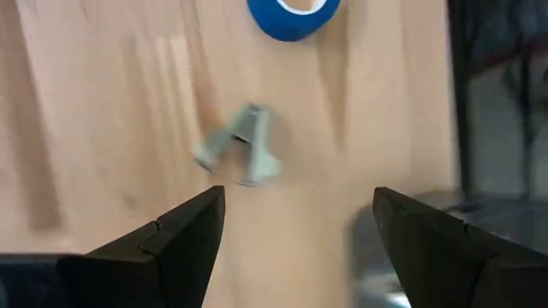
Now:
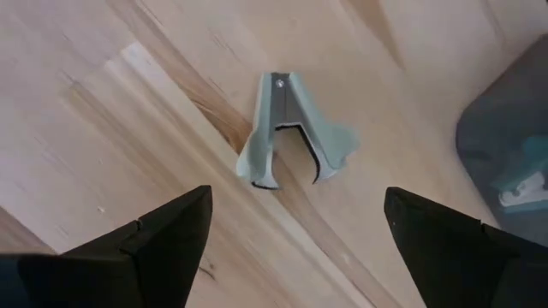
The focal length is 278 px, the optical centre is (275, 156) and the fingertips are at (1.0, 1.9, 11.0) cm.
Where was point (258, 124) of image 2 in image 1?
[224, 125]
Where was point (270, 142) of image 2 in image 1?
[225, 142]
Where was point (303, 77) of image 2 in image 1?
[272, 118]
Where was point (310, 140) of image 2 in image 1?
[250, 156]
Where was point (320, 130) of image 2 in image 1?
[259, 152]
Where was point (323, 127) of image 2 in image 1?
[262, 152]
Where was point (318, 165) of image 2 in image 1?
[246, 174]
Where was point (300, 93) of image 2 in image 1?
[262, 126]
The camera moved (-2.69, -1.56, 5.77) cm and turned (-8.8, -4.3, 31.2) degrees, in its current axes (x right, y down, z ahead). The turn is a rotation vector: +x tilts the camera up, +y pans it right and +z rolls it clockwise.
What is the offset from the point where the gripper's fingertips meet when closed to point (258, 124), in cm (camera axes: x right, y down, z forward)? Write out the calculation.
Same point in image 1: (224, 125)
Lens distortion: small
Corrected for the turn = (224, 125) rotated by (8.8, 4.3, -31.2) degrees = (223, 110)
Shift in x = 223 - 258 = -35 px
Pixels from centre = 223 - 275 = -52 px
Depth = (focal length * move right - pixels from centre * move ahead) / shift = (278 * (-2.69) - (-52) * 5.77) / (-35) = (-747.82 - (-300.04)) / (-35) = -447.78 / (-35) = 12.8 cm
Right of the camera = (x - centre x) * depth / focal length = (258 - 275) * 12.8 / 278 = -0.8 cm
Down from the camera = (y - centre y) * depth / focal length = (124 - 156) * 12.8 / 278 = -1.5 cm
Offset = (right, down, depth) - fingertips = (-0.8, -1.5, 12.8) - (1.0, 1.9, 11.0) = (-1.8, -3.4, 1.8) cm
Is that point where the fingertips would close? no
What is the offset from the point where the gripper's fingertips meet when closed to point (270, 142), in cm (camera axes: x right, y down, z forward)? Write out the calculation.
Same point in image 1: (225, 142)
Lens distortion: small
Corrected for the turn = (225, 142) rotated by (8.8, 4.3, -31.2) degrees = (233, 124)
Shift in x = 233 - 270 = -37 px
Pixels from centre = 233 - 275 = -42 px
Depth = (focal length * move right - pixels from centre * move ahead) / shift = (278 * (-2.69) - (-42) * 5.77) / (-37) = (-747.82 - (-242.34)) / (-37) = -505.48 / (-37) = 13.7 cm
Right of the camera = (x - centre x) * depth / focal length = (270 - 275) * 13.7 / 278 = -0.2 cm
Down from the camera = (y - centre y) * depth / focal length = (142 - 156) * 13.7 / 278 = -0.7 cm
Offset = (right, down, depth) - fingertips = (-0.2, -0.7, 13.7) - (1.0, 1.9, 11.0) = (-1.2, -2.6, 2.7) cm
Is that point where the fingertips would close? no
